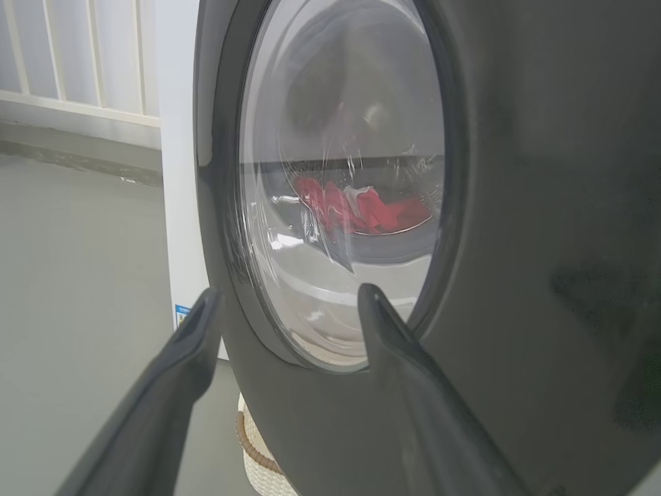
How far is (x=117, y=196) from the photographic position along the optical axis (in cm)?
112.5

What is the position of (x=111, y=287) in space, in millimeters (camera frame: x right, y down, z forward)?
(-548, 100, 784)

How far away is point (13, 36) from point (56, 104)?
23.4cm

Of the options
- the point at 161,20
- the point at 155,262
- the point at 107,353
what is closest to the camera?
the point at 161,20

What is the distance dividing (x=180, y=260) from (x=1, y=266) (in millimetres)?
622

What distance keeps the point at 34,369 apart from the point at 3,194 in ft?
2.76

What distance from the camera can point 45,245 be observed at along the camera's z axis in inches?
33.59

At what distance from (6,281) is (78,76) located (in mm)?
791

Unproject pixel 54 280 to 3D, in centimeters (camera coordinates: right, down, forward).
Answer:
(-68.7, 8.0, 75.5)

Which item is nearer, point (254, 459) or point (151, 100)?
point (254, 459)

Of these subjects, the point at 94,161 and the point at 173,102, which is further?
the point at 94,161

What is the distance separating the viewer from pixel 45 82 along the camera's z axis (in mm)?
1105

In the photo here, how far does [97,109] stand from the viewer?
3.781 feet

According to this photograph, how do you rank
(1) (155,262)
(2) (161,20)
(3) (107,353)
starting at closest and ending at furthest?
(2) (161,20) → (3) (107,353) → (1) (155,262)

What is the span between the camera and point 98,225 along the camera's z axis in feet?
3.20

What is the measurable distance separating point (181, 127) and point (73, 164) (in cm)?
113.1

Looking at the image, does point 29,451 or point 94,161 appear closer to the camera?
point 29,451

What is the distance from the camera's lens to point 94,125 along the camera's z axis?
1.21 m

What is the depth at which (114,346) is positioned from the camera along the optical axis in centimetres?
64.6

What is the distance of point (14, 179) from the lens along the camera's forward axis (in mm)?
1118

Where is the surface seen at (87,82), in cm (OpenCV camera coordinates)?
(-85.6, -58.9, 110.9)

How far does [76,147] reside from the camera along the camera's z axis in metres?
1.17

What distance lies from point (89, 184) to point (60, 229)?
318 millimetres
